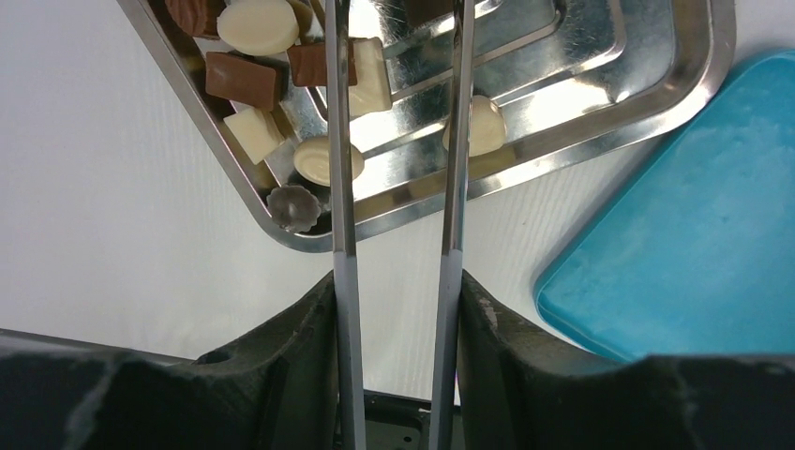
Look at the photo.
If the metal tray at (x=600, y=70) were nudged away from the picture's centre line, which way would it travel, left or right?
right

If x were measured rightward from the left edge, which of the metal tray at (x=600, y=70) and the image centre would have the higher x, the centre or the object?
the object

